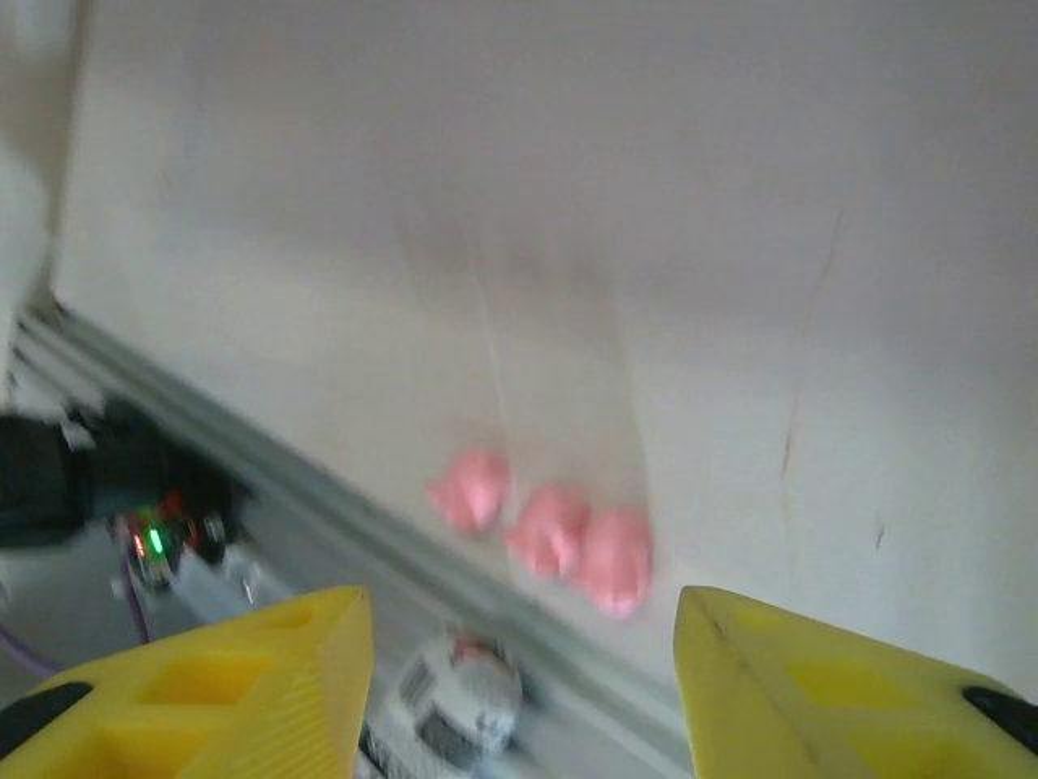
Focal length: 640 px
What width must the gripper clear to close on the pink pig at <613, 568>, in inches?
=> 1.2 inches, roughly.
